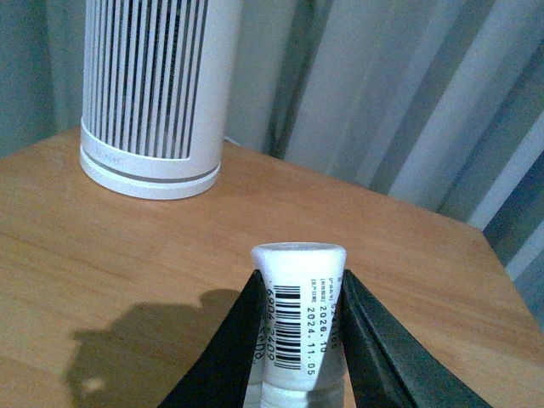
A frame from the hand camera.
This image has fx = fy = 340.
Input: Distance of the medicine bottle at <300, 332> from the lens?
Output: 8.8 cm
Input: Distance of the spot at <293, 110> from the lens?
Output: 47.7 cm
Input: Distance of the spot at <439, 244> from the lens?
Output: 36.2 cm
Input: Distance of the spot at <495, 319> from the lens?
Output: 28.0 cm
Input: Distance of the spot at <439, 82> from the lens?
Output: 41.8 cm
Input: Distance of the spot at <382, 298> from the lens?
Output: 26.4 cm
